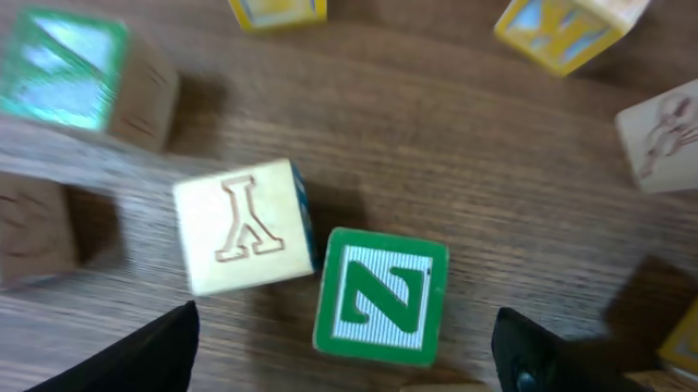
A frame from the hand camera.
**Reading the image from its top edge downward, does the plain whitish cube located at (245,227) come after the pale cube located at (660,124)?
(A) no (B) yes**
B

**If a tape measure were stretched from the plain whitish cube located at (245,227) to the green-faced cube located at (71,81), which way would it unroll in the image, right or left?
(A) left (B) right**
A

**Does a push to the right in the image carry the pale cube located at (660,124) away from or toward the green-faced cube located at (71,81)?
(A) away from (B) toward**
A

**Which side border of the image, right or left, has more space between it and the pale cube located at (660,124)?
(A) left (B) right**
A

